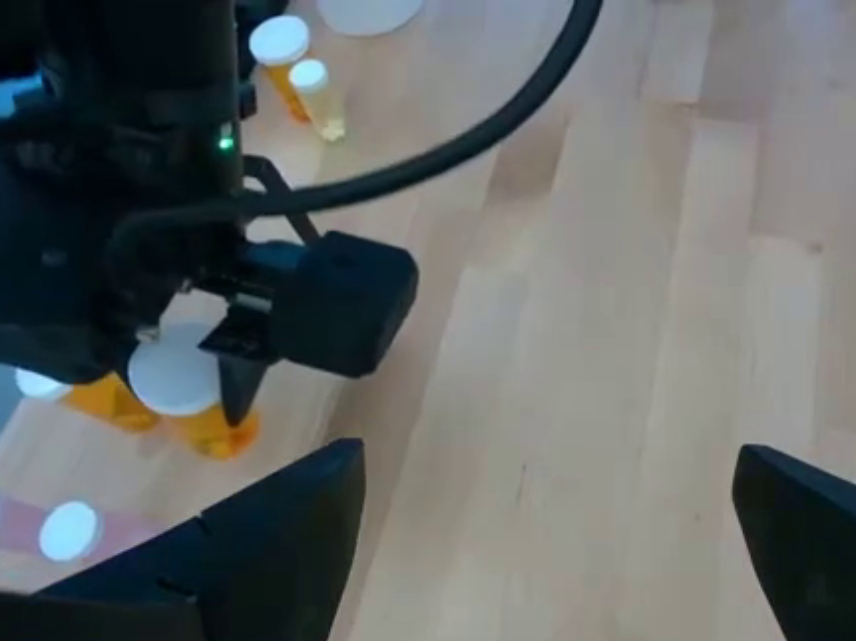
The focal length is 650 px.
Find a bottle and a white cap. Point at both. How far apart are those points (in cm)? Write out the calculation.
Bottle: pixel (309, 76), depth ~ 46.6 cm
White cap: pixel (281, 36), depth ~ 47.8 cm
Offset across the image ~ 4.3 cm
Depth offset = 47.8 - 46.6 = 1.2 cm
Distance = sqrt(offset across the image**2 + depth offset**2) = sqrt(4.3**2 + 1.2**2) = 4.5 cm
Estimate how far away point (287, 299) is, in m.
0.228
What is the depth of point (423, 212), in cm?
47.9
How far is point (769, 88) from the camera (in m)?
0.491
